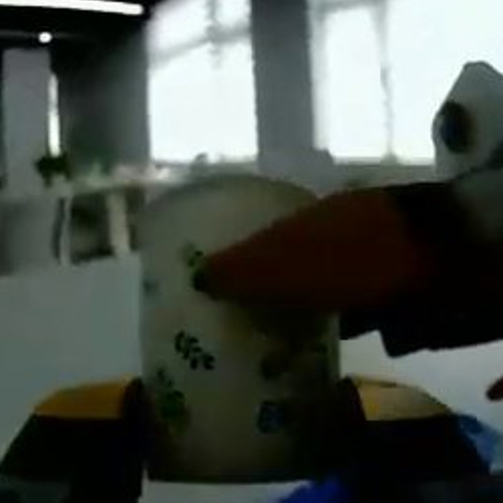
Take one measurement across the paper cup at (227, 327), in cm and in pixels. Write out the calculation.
Actual span ≈ 5.2 cm
Opposite edges: (141, 329), (336, 326)
Apparent span = sqrt((336 - 141)^2 + (329 - 326)^2) = 195 px
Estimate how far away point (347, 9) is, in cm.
266.2
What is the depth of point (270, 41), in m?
3.234
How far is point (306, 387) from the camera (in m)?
0.097
